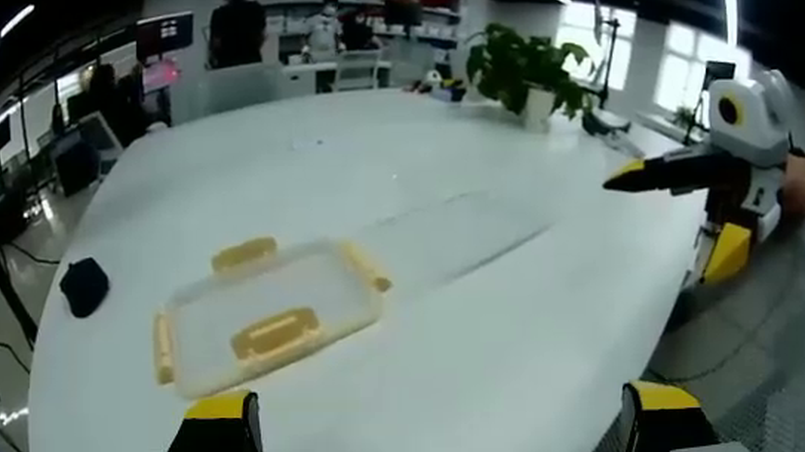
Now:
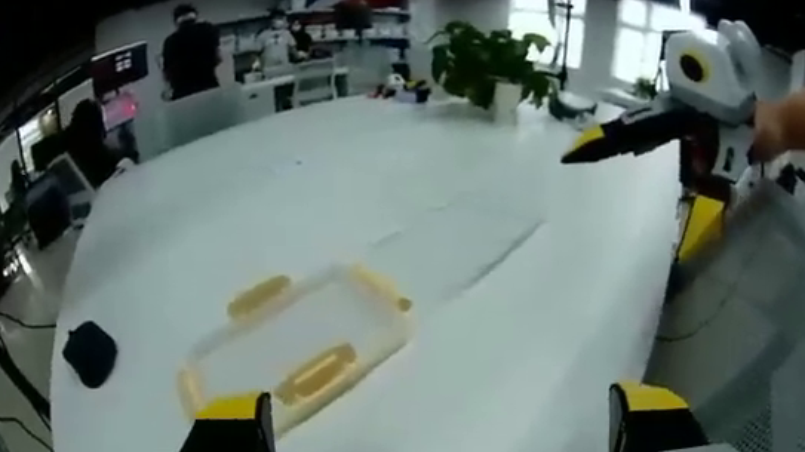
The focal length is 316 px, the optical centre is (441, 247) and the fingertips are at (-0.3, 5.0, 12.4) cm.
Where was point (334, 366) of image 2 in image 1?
[292, 328]
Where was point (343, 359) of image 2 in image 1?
[303, 323]
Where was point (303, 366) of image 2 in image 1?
[260, 322]
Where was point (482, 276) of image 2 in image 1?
[475, 269]
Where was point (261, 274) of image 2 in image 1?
[253, 235]
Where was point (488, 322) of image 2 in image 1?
[469, 315]
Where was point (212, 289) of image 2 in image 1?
[208, 245]
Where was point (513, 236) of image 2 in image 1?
[519, 235]
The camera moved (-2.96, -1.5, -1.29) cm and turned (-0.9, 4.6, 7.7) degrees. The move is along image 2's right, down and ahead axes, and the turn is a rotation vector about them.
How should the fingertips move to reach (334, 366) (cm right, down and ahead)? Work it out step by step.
Same point in image 1: (292, 328)
Lens distortion: noticeable, but triangulation still works here
Without the rotation = (292, 328) rotated by (0.9, -4.6, -7.7) degrees = (273, 348)
Shift in x = 273 - 334 = -61 px
Pixels from centre = 273 - 441 = -168 px
Depth = (focal length * move right - pixels from centre * move ahead) / shift = (316 * (-2.96) - (-168) * (-1.29)) / (-61) = (-935.36 - 216.72) / (-61) = -1152.08 / (-61) = 18.9 cm
Right of the camera ≈ -7.0 cm
Down from the camera ≈ 7.9 cm
From the fingertips = (right, down, depth) - fingertips = (-7.0, 7.9, 18.9) - (-0.3, 5.0, 12.4) = (-6.7, 2.9, 6.5) cm
Between the fingers? no
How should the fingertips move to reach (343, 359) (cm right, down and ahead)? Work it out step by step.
Same point in image 1: (303, 323)
Lens distortion: small
Without the rotation = (303, 323) rotated by (0.9, -4.6, -7.7) degrees = (284, 341)
Shift in x = 284 - 343 = -59 px
Pixels from centre = 284 - 441 = -157 px
Depth = (focal length * move right - pixels from centre * move ahead) / shift = (316 * (-2.96) - (-157) * (-1.29)) / (-59) = (-935.36 - 202.53) / (-59) = -1137.89 / (-59) = 19.3 cm
Right of the camera ≈ -6.5 cm
Down from the camera ≈ 7.4 cm
From the fingertips = (right, down, depth) - fingertips = (-6.5, 7.4, 19.3) - (-0.3, 5.0, 12.4) = (-6.2, 2.4, 6.9) cm
Between the fingers? no
